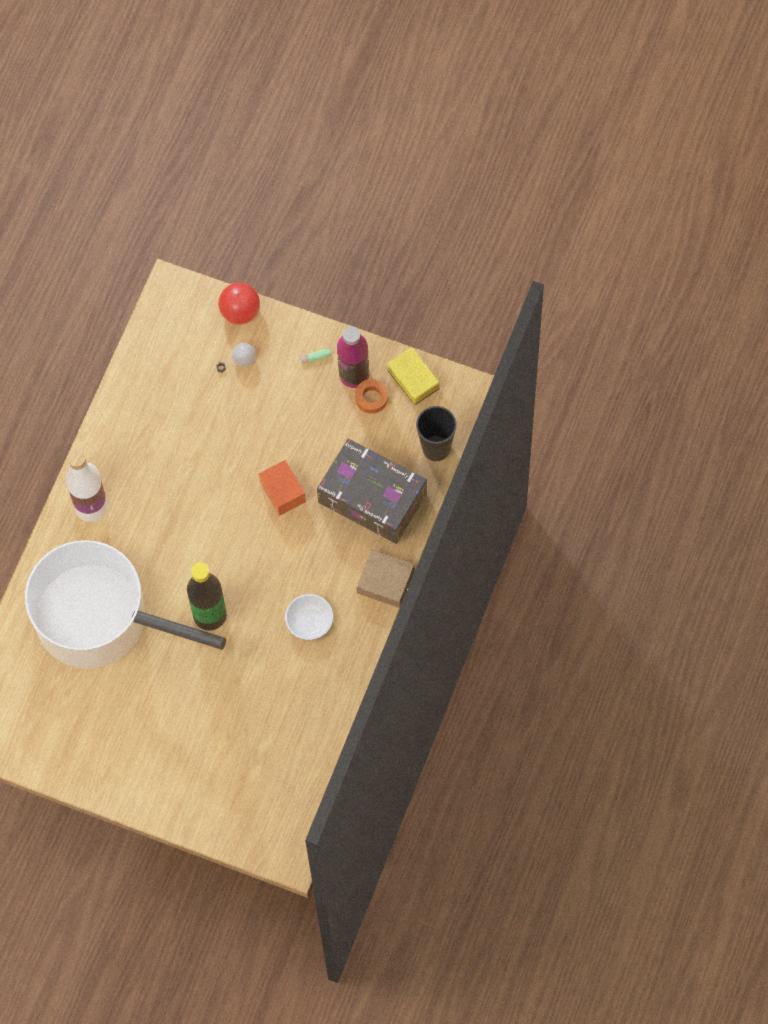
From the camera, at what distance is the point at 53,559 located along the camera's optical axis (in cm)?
520.0

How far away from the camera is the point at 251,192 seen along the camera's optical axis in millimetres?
6236

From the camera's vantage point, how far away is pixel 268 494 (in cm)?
530.3

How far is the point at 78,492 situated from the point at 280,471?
0.367m

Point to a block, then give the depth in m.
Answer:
(282, 487), 5.281 m

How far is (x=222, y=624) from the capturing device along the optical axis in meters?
5.237

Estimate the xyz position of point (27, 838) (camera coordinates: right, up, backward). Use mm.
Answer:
(-689, -631, -5750)

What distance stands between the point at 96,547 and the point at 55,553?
0.072m

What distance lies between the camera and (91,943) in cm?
567.5

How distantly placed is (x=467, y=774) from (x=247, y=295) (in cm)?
106.5

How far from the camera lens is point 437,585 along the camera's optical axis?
5005 millimetres

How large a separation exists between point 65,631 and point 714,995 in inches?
56.29

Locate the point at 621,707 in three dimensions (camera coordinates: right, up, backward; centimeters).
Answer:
(46.5, -38.3, -582.4)

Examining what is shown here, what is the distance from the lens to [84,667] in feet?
17.093

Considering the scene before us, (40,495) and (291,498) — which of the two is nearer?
(291,498)

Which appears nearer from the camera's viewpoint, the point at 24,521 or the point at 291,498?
the point at 291,498

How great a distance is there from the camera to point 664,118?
20.608 ft

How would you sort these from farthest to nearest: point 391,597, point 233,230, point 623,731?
point 233,230, point 623,731, point 391,597

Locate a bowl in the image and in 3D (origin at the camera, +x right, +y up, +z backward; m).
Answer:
(309, 616), at (-0.131, -0.184, -5.238)
